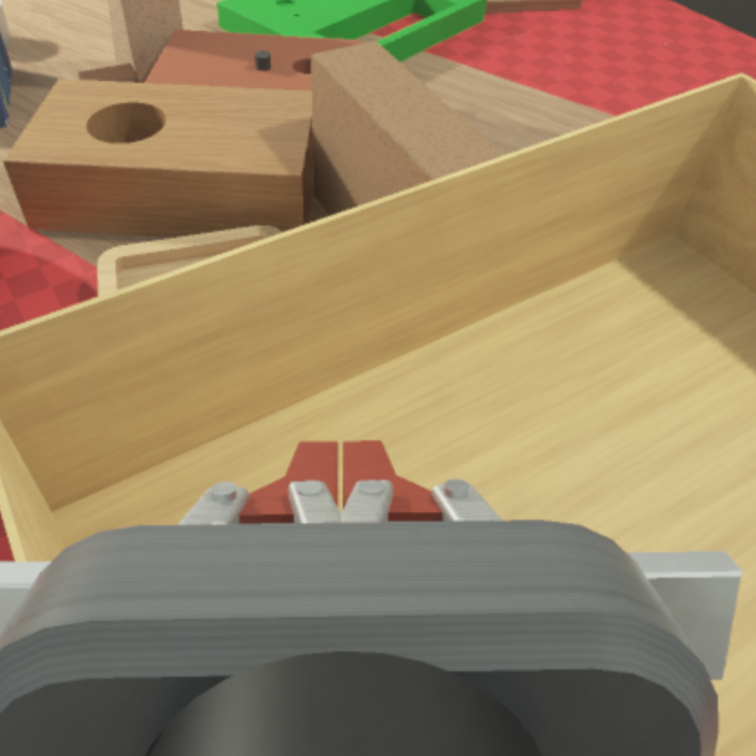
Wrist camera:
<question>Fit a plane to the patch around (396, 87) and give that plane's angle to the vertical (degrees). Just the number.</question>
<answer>90</answer>
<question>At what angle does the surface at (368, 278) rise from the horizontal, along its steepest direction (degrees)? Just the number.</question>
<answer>90</answer>
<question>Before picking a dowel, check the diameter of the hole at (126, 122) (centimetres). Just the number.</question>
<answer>4.4</answer>
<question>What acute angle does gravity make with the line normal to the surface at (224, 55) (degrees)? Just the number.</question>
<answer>0</answer>
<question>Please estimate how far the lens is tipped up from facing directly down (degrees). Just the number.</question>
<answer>40</answer>
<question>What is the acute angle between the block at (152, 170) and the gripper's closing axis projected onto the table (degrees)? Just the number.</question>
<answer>4</answer>
